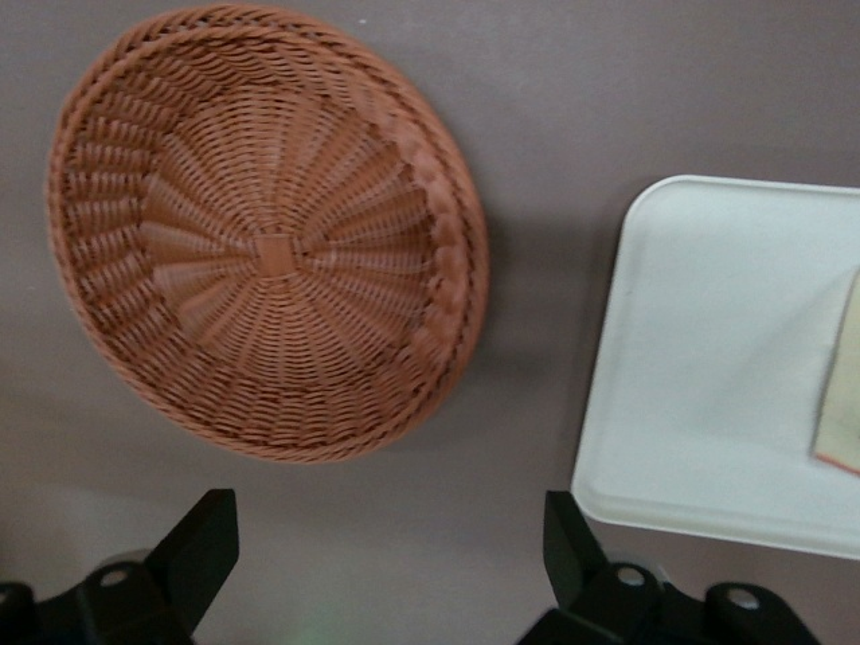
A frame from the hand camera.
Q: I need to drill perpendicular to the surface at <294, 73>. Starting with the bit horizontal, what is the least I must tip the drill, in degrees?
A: 26 deg
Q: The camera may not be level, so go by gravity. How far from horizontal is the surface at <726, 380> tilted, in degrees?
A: 1 deg
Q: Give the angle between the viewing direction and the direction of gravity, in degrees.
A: 22 deg
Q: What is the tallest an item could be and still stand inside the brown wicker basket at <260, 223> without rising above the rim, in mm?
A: 46 mm
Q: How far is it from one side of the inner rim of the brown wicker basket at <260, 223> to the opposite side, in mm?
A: 271 mm
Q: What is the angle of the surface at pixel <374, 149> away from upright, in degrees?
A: 85 deg
